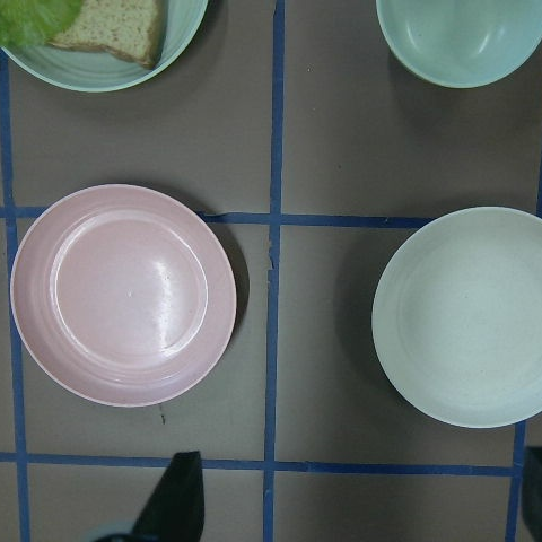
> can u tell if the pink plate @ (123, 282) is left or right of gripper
Left
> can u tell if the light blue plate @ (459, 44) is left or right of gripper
Right
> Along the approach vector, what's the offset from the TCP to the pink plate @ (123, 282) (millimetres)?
Approximately 334 millimetres
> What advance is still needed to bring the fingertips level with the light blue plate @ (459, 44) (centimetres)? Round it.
Approximately 32 centimetres
